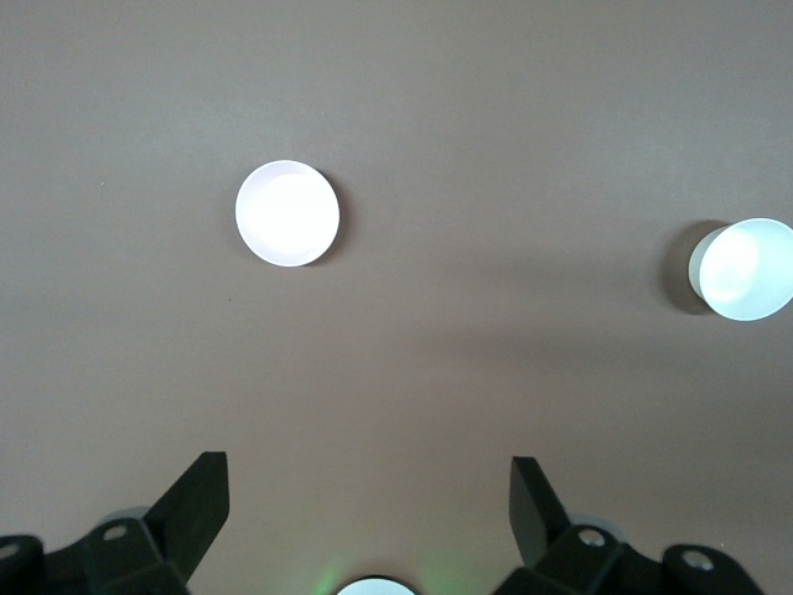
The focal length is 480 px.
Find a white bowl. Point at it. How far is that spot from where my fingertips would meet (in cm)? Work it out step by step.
Where the fingertips would meet: at (370, 484), depth ~ 16.4 cm
White bowl: at (288, 205), depth ~ 59.0 cm
Ahead = object depth - fingertip depth = 59.0 - 16.4 = 42.6 cm
Right of the fingertips ~ -12.8 cm
Down from the fingertips ~ -18.2 cm
Straight-line distance = sqrt(ahead**2 + right**2 + down**2) = sqrt(42.6**2 + (-12.8)**2 + (-18.2)**2) = 48.1 cm
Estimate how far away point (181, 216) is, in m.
0.599
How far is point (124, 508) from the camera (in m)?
0.687
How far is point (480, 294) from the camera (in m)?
0.608
